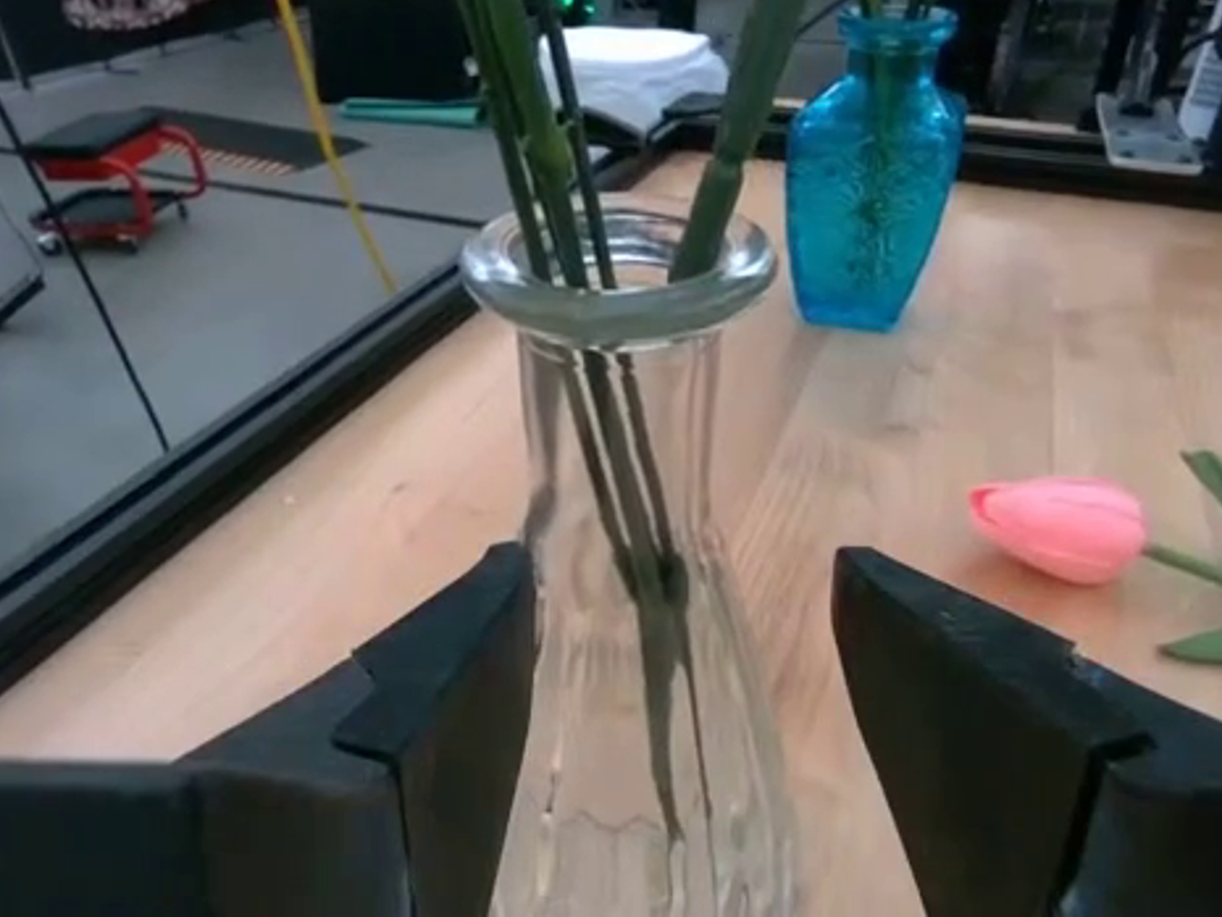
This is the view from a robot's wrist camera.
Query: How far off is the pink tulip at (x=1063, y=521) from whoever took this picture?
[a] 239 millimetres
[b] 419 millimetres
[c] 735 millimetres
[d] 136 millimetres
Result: a
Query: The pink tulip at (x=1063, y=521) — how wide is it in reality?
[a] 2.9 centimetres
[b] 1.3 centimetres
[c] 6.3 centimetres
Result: a
